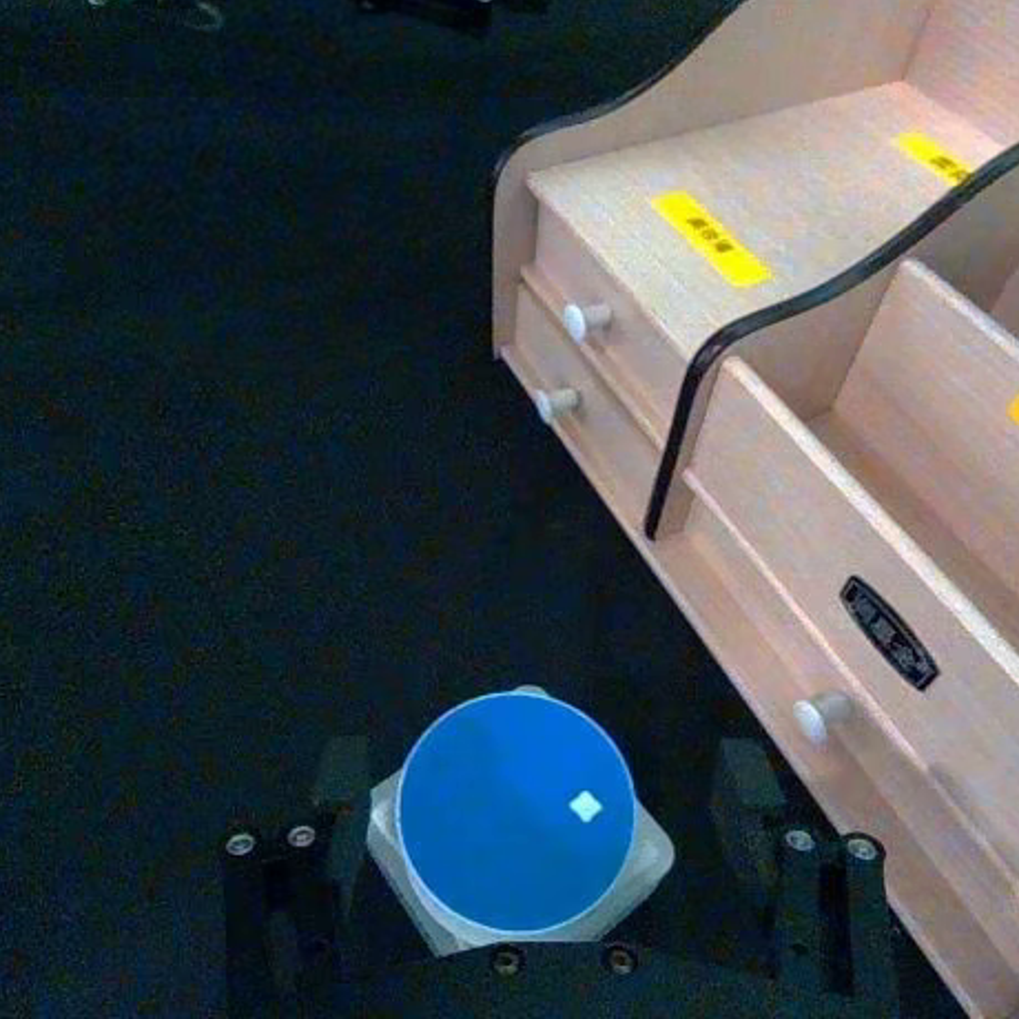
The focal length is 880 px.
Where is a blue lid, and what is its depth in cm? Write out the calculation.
Pixel: (515, 818)
Edge pixels: (409, 865), (621, 759)
Apparent span = √((621 − 409)² + (865 − 759)²) = 237 px
Real span ≈ 5.2 cm
Distance = focal length × real span ÷ apparent span = 880 × 5.2 ÷ 237 = 19.3 cm
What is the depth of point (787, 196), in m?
0.29
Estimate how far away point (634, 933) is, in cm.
22.8
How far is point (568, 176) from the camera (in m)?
0.30
